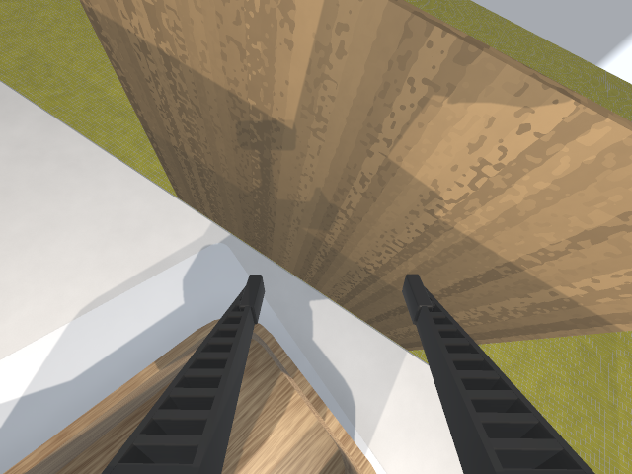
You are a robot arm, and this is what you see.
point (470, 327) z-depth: 0.749 m
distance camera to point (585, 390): 1.251 m
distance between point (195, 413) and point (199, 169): 0.958 m
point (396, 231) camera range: 0.607 m
